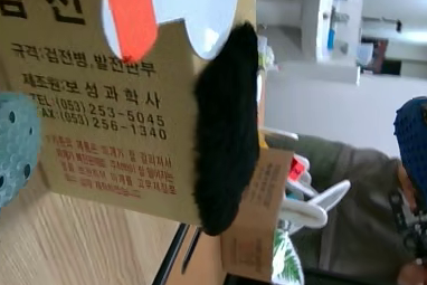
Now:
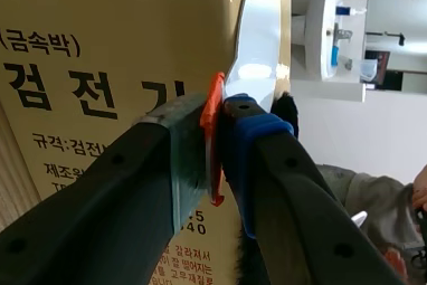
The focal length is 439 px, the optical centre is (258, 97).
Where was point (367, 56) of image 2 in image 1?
[363, 41]
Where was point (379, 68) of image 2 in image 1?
[376, 55]
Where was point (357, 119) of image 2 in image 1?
[351, 103]
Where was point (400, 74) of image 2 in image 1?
[399, 63]
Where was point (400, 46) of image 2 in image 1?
[398, 33]
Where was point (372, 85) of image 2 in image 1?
[370, 71]
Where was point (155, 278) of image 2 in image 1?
[124, 189]
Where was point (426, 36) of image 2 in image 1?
[424, 24]
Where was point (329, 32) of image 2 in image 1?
[325, 16]
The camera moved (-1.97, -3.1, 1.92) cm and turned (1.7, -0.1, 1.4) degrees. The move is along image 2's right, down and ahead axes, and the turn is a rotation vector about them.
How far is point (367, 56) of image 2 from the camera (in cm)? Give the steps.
Same point in image 1: (363, 41)
Lens distortion: small
Without the rotation = (363, 41) rotated by (-1.7, 0.1, -1.4) degrees = (362, 52)
Parallax in x = 362 − 367 = -5 px, too small to triangulate
Depth ≈ 267.2 cm
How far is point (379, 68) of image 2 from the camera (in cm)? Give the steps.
Same point in image 1: (376, 55)
Lens distortion: small
Without the rotation = (376, 55) rotated by (-1.7, 0.1, -1.4) degrees = (376, 65)
Parallax in x = 376 − 379 = -3 px, too small to triangulate
Depth ≈ 265.9 cm
